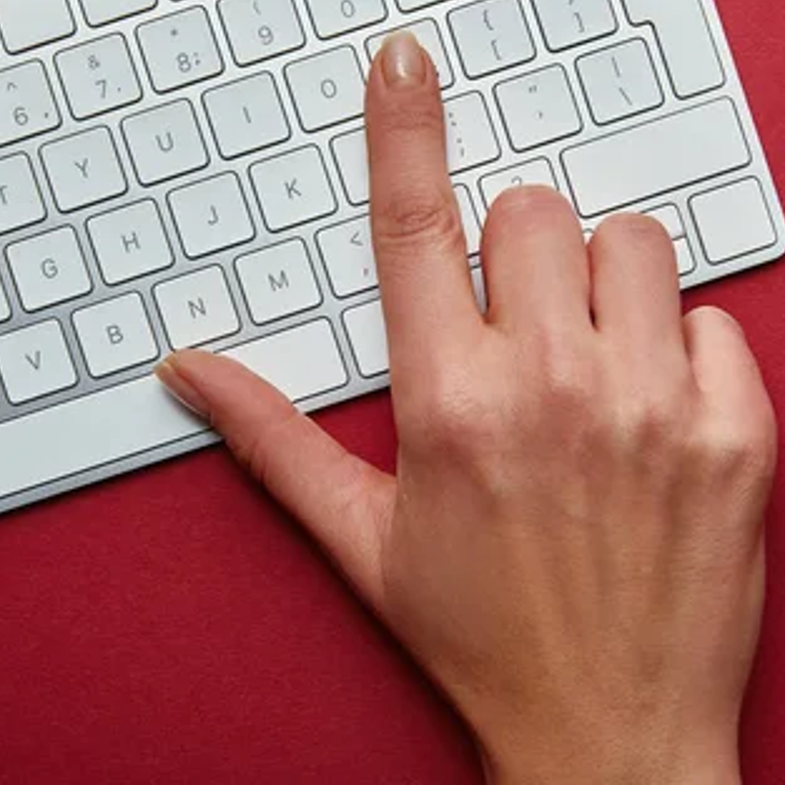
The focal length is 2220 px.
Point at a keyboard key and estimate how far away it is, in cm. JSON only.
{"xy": [655, 156], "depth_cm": 50.0}
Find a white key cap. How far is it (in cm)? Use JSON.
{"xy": [121, 422], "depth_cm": 50.3}
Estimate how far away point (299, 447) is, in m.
0.497
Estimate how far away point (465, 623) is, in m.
0.488
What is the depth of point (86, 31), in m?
0.505
